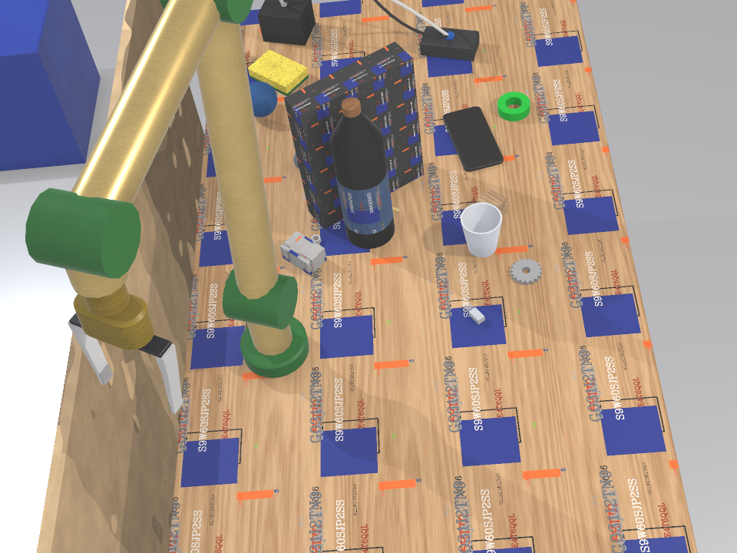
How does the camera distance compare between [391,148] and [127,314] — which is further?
[391,148]

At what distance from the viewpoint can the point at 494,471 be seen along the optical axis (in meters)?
1.733

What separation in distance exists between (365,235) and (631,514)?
662mm

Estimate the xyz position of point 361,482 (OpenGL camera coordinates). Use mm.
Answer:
(-10, -316, -1744)

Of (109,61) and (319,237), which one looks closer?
(319,237)

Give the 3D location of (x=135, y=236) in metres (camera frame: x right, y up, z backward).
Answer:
(-0.258, 0.045, -1.261)

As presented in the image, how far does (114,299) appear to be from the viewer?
4.255 feet

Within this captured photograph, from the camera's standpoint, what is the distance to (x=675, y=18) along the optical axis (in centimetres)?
325.0

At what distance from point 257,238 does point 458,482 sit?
478 millimetres

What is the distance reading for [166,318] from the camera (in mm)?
2247

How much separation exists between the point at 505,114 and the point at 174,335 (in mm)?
792

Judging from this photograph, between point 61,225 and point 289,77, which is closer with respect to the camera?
point 61,225

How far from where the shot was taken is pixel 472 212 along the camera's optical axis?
1.974 m

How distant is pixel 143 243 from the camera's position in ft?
6.975

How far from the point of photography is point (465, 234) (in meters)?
1.955

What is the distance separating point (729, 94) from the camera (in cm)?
304.3

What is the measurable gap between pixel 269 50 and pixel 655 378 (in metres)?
1.056
